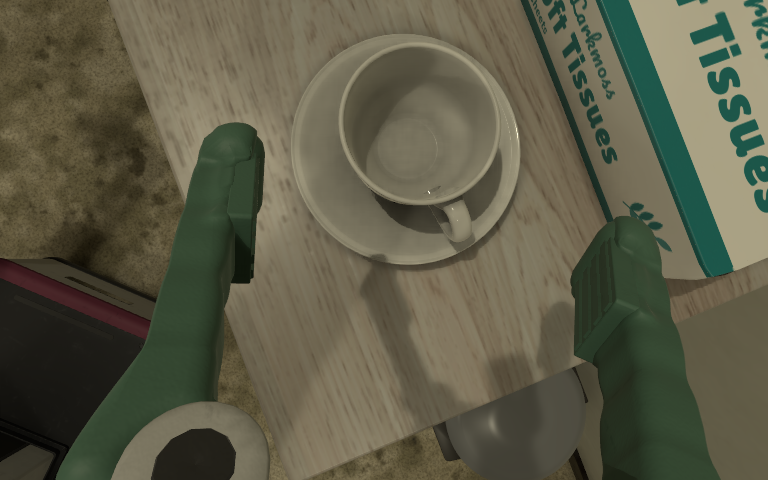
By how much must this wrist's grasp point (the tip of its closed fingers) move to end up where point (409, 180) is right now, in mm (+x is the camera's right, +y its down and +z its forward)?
(3, -29, 147)

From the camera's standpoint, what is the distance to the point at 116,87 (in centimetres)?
106.5

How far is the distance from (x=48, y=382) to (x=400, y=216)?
0.860m

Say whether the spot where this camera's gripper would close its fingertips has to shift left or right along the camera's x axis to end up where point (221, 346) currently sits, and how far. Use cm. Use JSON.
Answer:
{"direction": "left", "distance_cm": 4.4}

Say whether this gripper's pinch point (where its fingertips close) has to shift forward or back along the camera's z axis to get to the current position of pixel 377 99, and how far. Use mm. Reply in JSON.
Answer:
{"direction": "forward", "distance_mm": 133}

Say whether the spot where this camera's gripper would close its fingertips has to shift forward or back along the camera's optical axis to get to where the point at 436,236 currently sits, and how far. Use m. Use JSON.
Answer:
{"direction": "forward", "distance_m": 0.146}

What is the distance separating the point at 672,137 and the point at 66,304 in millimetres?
961

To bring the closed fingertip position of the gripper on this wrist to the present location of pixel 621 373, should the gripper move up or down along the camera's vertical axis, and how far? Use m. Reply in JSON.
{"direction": "down", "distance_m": 0.039}

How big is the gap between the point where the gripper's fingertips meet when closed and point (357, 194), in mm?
154

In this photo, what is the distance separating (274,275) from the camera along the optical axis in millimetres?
288

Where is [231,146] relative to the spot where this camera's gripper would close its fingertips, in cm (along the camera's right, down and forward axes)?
(-5.4, -1.5, -2.2)

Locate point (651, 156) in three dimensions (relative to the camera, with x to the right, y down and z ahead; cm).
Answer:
(15.0, -4.7, 24.2)

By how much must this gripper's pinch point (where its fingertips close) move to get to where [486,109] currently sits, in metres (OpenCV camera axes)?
(0.044, -0.063, 0.106)

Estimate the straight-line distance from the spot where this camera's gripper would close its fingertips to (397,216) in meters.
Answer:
0.151

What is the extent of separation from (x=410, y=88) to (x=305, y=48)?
3.29 inches

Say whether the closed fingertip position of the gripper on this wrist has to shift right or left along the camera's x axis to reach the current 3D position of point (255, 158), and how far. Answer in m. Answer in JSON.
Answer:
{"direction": "left", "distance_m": 0.048}

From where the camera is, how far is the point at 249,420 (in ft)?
0.192

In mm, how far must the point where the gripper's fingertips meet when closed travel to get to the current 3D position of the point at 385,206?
153

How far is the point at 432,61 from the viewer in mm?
243

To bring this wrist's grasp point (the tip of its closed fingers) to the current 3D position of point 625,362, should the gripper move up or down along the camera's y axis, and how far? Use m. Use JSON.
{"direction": "down", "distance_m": 0.037}
